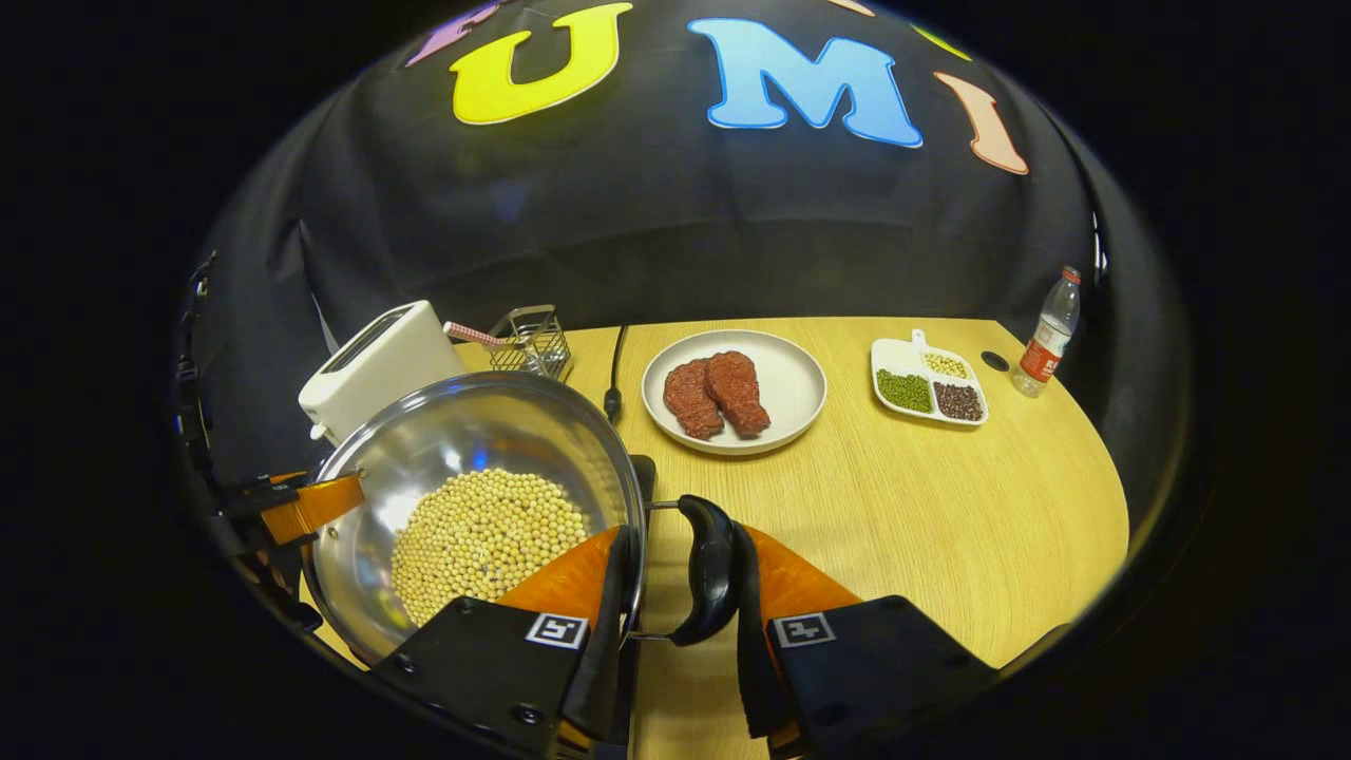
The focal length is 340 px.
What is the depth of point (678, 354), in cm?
42.7
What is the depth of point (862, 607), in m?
0.060
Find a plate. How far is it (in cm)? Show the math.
Position in the image: (790, 376)
Endpoints: (643, 392), (825, 392)
Size in the image = 825 - 643 = 182 px
True size: about 20.7 cm
Depth = focal length * true size / size in the image = 340 * 20.7 / 182 = 38.7 cm
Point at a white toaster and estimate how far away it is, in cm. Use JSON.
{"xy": [396, 357], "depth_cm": 28.9}
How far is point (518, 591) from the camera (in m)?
0.078
